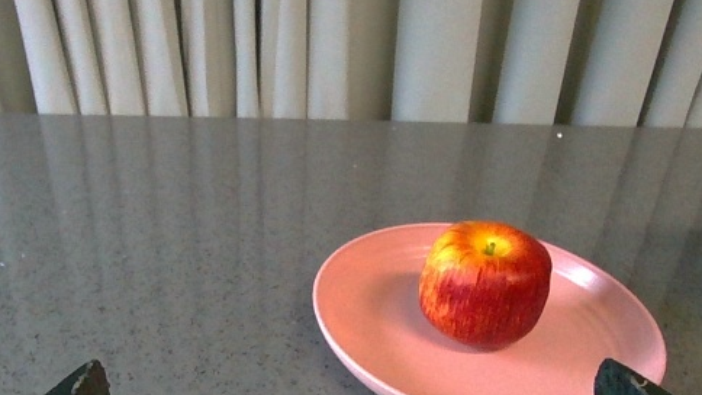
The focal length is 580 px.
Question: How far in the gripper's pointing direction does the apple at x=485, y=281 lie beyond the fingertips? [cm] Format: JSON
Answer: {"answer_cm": 17.4}

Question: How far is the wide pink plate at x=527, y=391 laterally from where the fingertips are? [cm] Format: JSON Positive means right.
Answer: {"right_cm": 11.9}

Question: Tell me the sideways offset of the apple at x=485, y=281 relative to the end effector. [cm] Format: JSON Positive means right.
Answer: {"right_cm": 9.3}

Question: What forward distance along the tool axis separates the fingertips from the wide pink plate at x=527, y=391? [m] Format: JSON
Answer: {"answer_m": 0.152}

